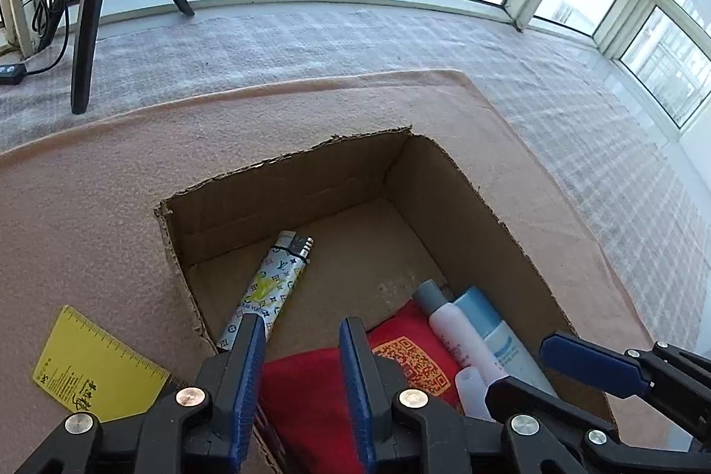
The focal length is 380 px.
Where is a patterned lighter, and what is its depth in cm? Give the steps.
Pixel: (284, 263)
Endpoints: (249, 284), (283, 303)
Span in pixels = √((283 − 249)² + (303 − 284)²) = 39 px
Real span ≈ 2.1 cm
Depth = focal length × real span ÷ span in pixels = 380 × 2.1 ÷ 39 = 20.5 cm
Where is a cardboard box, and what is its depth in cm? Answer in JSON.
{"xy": [389, 211], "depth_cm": 25.9}
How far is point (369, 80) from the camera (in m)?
0.357
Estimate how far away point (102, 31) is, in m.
0.329
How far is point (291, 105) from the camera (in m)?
0.307
